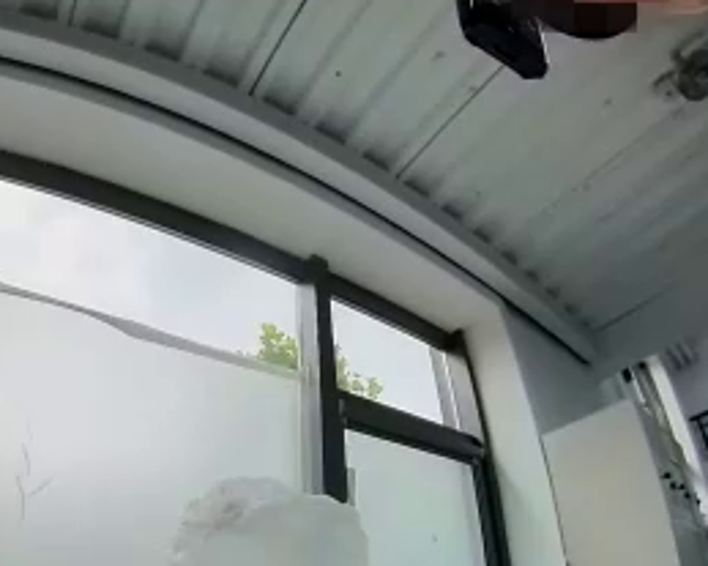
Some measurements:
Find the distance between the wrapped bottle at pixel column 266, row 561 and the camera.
0.4 meters

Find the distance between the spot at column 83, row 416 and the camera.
0.9 meters

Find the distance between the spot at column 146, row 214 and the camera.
1.5 meters

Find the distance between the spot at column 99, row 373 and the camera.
1.0 meters

